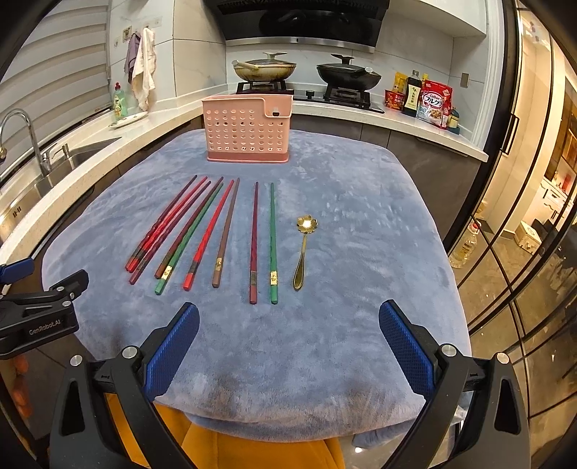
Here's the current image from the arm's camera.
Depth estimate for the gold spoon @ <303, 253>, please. 11.1 inches.
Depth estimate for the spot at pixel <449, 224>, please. 39.3 inches.
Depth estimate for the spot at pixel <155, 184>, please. 15.3 inches.
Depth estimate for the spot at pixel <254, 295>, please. 9.1 inches.
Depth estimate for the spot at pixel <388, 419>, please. 5.6 inches.
